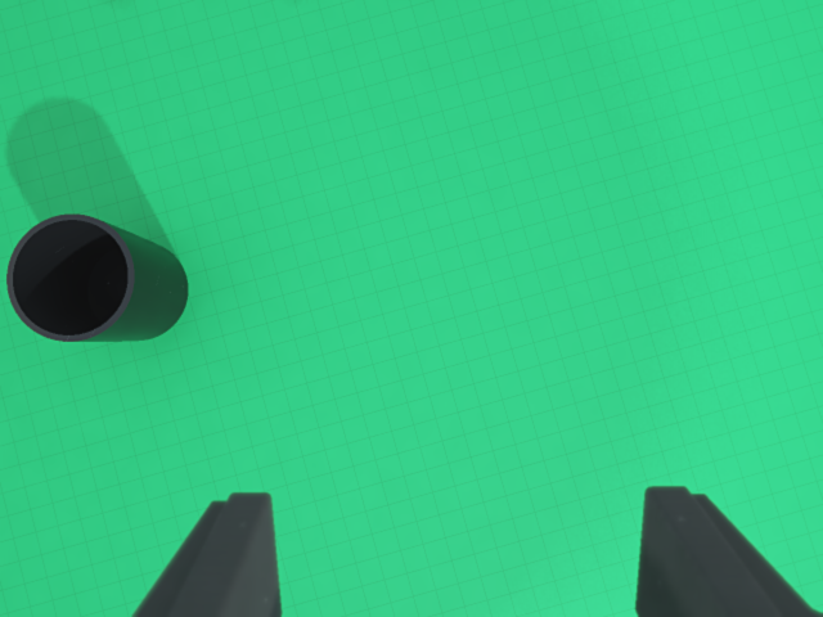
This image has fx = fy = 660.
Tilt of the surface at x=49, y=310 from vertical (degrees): 0°
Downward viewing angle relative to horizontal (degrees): 87°
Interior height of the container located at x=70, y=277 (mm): 44 mm
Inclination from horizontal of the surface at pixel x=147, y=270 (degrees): 90°
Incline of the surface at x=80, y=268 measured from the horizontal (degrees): 89°
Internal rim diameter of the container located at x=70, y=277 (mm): 35 mm
